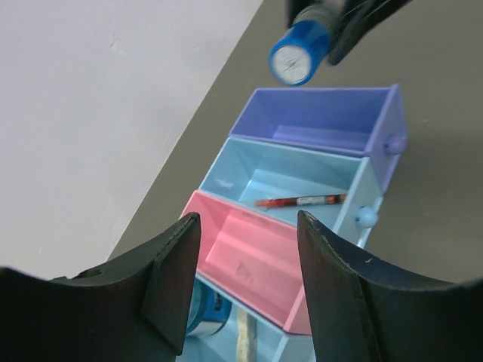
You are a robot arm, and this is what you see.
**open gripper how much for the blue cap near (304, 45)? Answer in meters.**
Best guess: 0.024 m.

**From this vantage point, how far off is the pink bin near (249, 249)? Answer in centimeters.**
Maybe 34.6 cm.

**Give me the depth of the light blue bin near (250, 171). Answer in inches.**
Close to 15.4 in.

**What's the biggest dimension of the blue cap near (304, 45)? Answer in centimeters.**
That's around 4.1 cm.

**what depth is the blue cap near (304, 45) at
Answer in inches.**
6.1 in or so.

